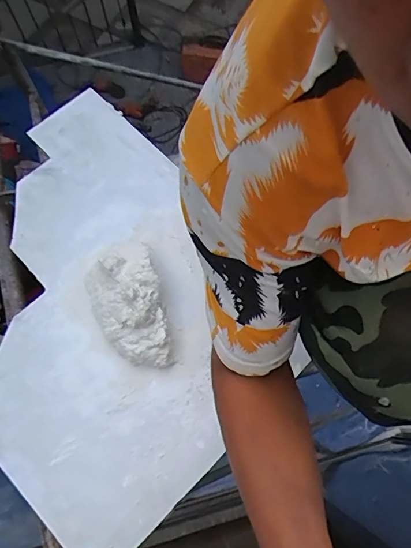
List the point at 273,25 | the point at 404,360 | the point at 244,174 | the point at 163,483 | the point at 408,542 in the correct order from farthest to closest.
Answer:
the point at 408,542 → the point at 163,483 → the point at 404,360 → the point at 244,174 → the point at 273,25

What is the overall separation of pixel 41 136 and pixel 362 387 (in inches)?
27.35

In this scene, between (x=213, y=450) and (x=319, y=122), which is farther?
(x=213, y=450)

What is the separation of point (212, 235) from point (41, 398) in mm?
452

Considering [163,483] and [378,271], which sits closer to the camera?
[378,271]

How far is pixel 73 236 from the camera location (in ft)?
2.309

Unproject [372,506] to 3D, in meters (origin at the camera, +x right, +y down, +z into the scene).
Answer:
(0.918, 1.276, 2.400)

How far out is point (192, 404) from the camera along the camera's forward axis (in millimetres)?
617

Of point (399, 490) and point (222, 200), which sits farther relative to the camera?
point (399, 490)

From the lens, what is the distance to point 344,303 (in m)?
0.305

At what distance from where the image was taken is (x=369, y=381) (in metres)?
0.280

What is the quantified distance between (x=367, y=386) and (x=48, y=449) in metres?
0.476

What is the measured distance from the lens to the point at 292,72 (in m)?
0.202

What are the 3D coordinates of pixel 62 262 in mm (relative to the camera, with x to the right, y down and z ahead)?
(-225, -19, 687)

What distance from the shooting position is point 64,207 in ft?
2.370

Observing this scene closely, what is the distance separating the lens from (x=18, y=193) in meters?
0.721

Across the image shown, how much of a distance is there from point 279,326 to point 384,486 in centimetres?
255.3

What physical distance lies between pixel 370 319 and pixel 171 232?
0.443 meters

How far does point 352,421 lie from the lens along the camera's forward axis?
245.0 cm

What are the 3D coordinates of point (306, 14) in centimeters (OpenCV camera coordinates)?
(4.4, -11.2, 18.9)

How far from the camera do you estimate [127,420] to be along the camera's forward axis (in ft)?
1.988

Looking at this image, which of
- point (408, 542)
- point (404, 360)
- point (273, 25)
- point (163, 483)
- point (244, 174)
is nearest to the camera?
point (273, 25)
